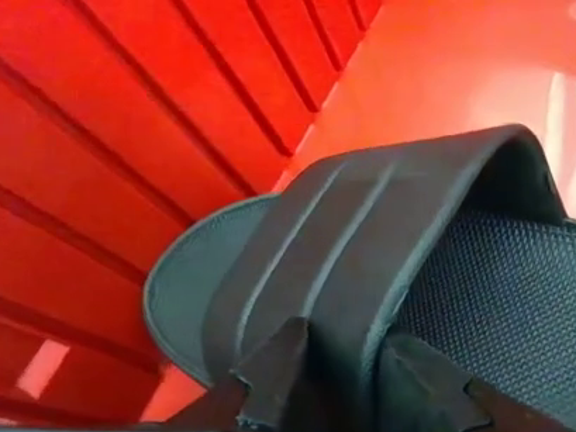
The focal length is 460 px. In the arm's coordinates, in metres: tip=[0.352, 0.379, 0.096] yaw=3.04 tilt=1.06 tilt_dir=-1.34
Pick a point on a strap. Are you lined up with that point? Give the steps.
Strap: at (344, 238)
Where the gripper would land if lowered vertically: (339, 337)
Error right in the picture: about 0.007 m
Error up in the picture: about 0.022 m
Picture right, in the arm's axes = (cos(yaw), sin(yaw)) = (cos(3.04), sin(3.04)) = (-0.995, 0.101)
Picture up, in the arm's axes = (-sin(yaw), cos(yaw)) = (-0.101, -0.995)
Move = error right * picture right + error up * picture up = 0.007 * (-0.995, 0.101) + 0.022 * (-0.101, -0.995) = (-0.009, -0.021) m
Goal = tip + move = (0.352, 0.379) + (-0.009, -0.021) = (0.343, 0.358) m
Length of the move = sqrt((-0.009)^2 + (-0.021)^2) = 0.023 m
Lined up (within 0.02 m)? 0.023 >= 0.02, so no
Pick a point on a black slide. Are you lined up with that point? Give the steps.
Black slide: at (420, 241)
Where the gripper would land if lowered vertically: (339, 337)
Error right in the picture: about 0.026 m
Error up in the picture: about 0.011 m
Picture right, in the arm's axes = (cos(yaw), sin(yaw)) = (cos(3.04), sin(3.04)) = (-0.995, 0.101)
Picture up, in the arm's axes = (-sin(yaw), cos(yaw)) = (-0.101, -0.995)
Move = error right * picture right + error up * picture up = 0.026 * (-0.995, 0.101) + 0.011 * (-0.101, -0.995) = (-0.027, -0.008) m
Goal = tip + move = (0.352, 0.379) + (-0.027, -0.008) = (0.325, 0.371) m
Length of the move = sqrt((-0.027)^2 + (-0.008)^2) = 0.028 m
Lined up (within 0.02 m)? 0.028 >= 0.02, so no
